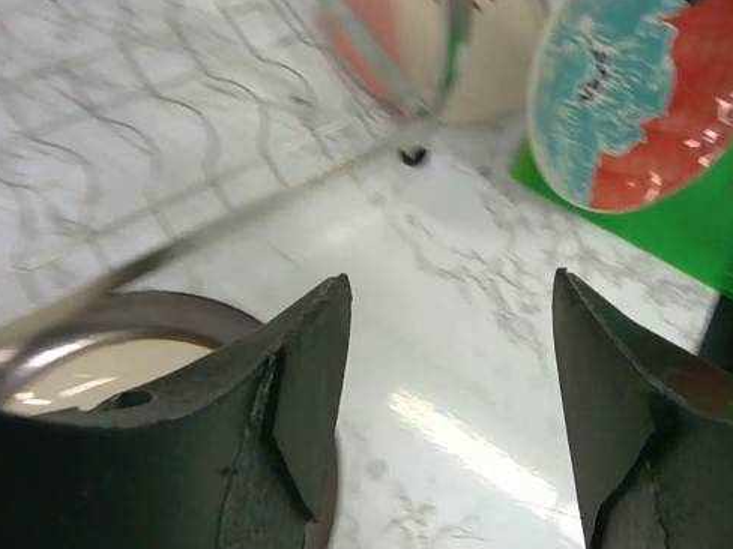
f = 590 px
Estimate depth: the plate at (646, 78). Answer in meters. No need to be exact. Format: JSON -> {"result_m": 0.41}
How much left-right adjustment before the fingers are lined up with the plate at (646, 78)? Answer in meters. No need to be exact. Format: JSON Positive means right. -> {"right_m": 0.14}
